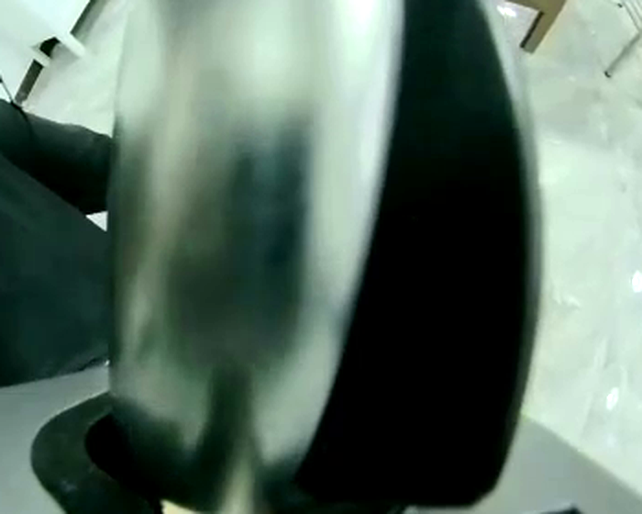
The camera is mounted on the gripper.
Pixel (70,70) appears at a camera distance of 91.1 centimetres.
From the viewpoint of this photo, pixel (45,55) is 86.1 centimetres away.
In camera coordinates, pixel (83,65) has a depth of 90.7 centimetres.
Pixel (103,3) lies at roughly 94.7 centimetres from the camera.
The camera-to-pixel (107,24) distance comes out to 92.6 centimetres.
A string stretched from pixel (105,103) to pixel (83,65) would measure 45.2 centimetres.
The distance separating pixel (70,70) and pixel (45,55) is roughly 33.5 centimetres.
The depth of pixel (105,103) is 87.6 centimetres.
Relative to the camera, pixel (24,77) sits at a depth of 85.9 centimetres.
